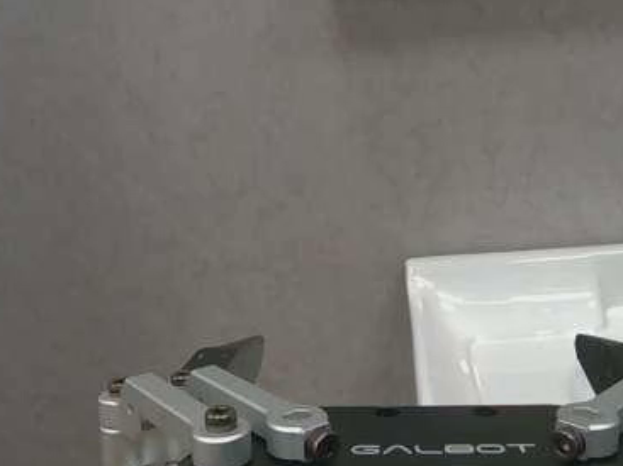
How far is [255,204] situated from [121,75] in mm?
200

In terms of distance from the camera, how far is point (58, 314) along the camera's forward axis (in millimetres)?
831

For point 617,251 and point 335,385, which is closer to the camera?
point 617,251

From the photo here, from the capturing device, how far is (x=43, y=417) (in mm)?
876

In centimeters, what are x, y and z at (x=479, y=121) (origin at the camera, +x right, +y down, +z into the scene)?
(18.5, -12.3, 71.5)

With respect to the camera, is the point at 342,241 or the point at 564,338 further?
the point at 342,241

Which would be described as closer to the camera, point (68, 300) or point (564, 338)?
point (564, 338)

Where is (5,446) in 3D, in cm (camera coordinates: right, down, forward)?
(-37.8, 26.6, 89.4)

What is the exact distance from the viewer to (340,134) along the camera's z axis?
2.411ft

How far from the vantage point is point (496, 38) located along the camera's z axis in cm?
68.7

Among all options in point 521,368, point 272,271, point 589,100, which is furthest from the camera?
point 272,271

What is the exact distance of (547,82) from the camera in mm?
695

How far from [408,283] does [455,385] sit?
173mm

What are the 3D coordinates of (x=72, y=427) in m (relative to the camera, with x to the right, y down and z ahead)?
(-0.293, 0.240, 0.877)

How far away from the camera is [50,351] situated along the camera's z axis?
0.85 m

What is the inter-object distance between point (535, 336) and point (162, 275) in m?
0.43

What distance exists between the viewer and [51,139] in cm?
76.7

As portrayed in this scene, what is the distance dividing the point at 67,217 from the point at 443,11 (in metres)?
0.48

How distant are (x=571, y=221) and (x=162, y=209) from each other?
18.35 inches

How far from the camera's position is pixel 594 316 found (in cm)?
70.6

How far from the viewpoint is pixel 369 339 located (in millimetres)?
806

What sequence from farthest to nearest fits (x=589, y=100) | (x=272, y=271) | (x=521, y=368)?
(x=272, y=271)
(x=589, y=100)
(x=521, y=368)

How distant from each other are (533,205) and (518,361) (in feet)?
0.61
